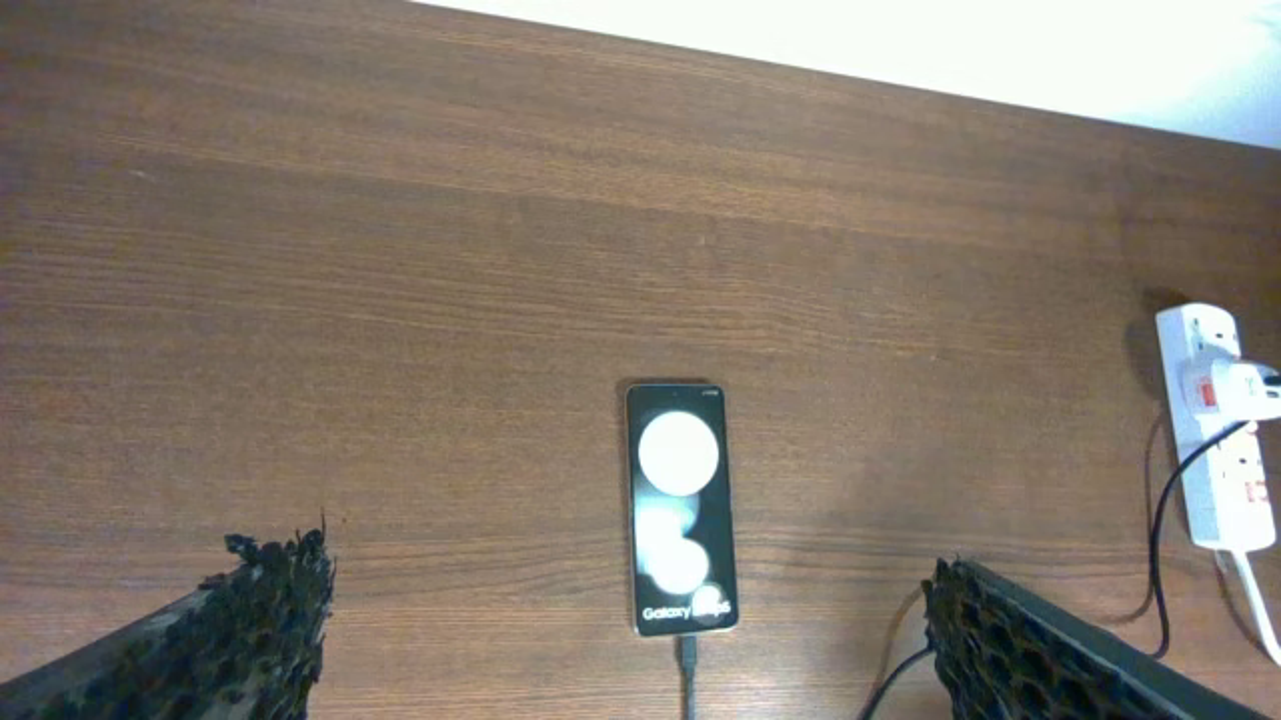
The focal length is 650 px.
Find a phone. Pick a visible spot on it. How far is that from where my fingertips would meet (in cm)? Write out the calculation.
Where the fingertips would meet: pixel (635, 591), depth ≈ 9.5 cm
Phone: pixel (677, 449), depth ≈ 44.9 cm
Ahead = object depth - fingertip depth = 44.9 - 9.5 = 35.4 cm
Right of the fingertips ≈ 2.6 cm
Down from the fingertips ≈ 2.7 cm
Distance = √(ahead² + right² + down²) = √(35.4² + 2.6² + 2.7²) = 35.6 cm
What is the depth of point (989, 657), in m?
0.09
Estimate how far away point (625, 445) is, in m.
0.45
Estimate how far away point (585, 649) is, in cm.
41.2
